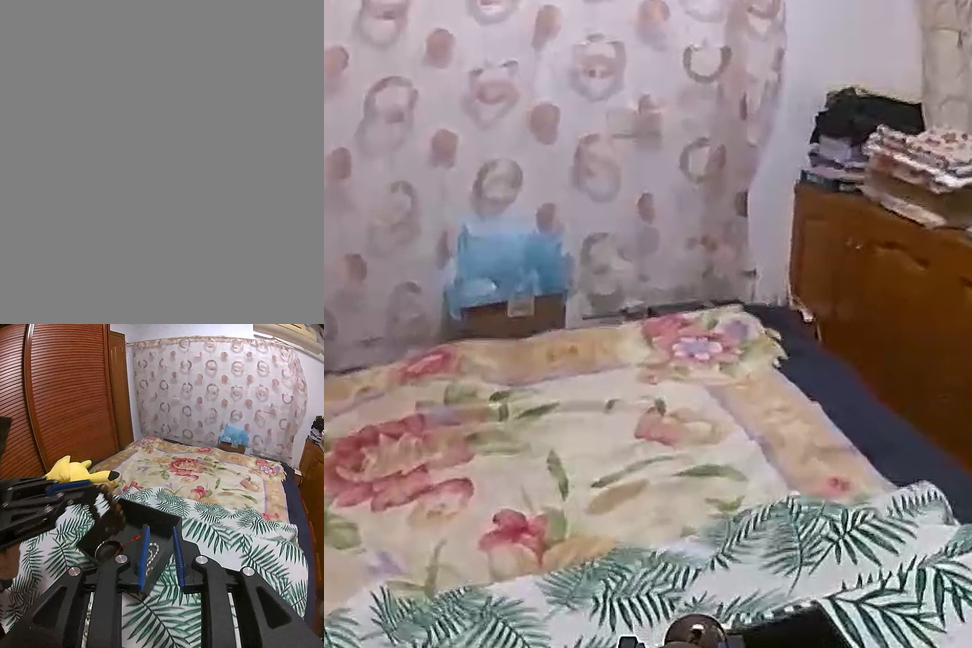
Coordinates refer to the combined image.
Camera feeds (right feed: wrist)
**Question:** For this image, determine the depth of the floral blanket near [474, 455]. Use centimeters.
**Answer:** 96.8 cm

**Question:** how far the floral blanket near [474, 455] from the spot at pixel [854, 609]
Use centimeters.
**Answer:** 77.5 cm

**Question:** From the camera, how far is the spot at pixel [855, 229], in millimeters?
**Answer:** 1919 mm

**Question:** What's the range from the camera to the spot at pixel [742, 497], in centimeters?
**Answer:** 86.2 cm

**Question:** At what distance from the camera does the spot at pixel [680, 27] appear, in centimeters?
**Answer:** 188.5 cm

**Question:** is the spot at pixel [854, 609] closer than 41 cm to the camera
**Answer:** Yes

